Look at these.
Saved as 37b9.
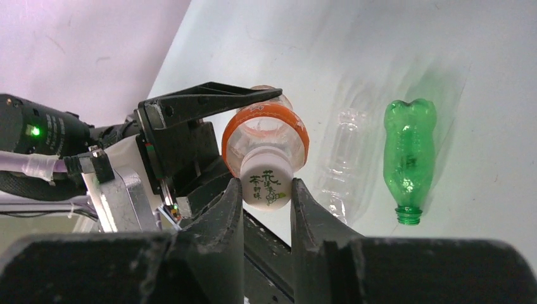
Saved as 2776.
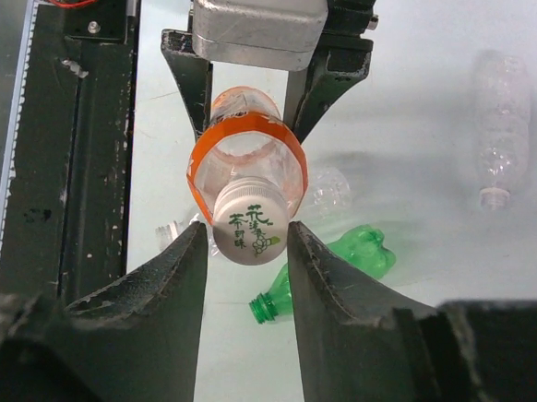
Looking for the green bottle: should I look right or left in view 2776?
Right.
